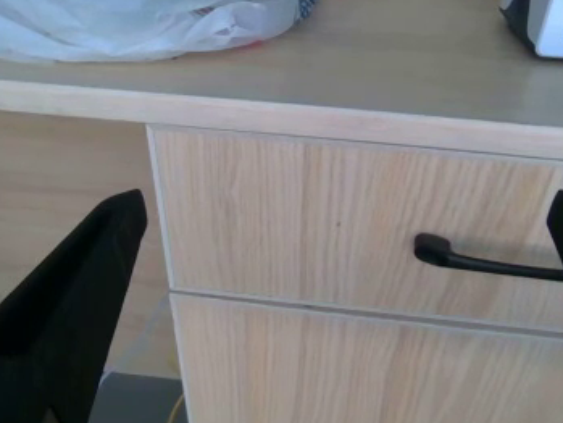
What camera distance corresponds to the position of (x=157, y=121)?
302 mm

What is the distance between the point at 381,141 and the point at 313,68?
6.4 cm

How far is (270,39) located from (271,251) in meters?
0.14

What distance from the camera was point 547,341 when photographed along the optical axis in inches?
14.51

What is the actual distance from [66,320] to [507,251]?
11.44 inches

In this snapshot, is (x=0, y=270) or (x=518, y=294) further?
(x=0, y=270)

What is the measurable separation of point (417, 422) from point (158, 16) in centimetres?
36.9

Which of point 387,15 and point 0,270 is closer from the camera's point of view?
point 387,15

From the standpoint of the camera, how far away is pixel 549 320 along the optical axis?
356 millimetres

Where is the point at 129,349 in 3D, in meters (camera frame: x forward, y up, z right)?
(1.143, -0.298, -0.327)

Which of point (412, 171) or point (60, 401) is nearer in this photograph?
point (60, 401)

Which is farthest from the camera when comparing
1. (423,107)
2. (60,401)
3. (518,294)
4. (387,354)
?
(387,354)

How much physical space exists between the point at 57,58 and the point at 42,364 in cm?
27.7

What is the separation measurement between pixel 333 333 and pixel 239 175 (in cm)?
14.9

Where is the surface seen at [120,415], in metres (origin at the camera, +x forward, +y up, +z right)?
(1.128, -0.436, -0.345)

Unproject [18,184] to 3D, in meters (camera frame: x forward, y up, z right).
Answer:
(0.953, 0.046, -0.464)

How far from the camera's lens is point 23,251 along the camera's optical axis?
1055mm

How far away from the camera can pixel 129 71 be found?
0.31m

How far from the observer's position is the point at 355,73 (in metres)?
0.31

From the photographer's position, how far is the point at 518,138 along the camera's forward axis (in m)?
0.27

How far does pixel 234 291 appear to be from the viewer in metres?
0.39

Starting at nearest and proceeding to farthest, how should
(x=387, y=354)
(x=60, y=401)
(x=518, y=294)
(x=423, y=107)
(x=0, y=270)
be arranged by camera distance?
(x=60, y=401) → (x=423, y=107) → (x=518, y=294) → (x=387, y=354) → (x=0, y=270)

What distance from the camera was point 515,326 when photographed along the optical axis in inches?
14.35
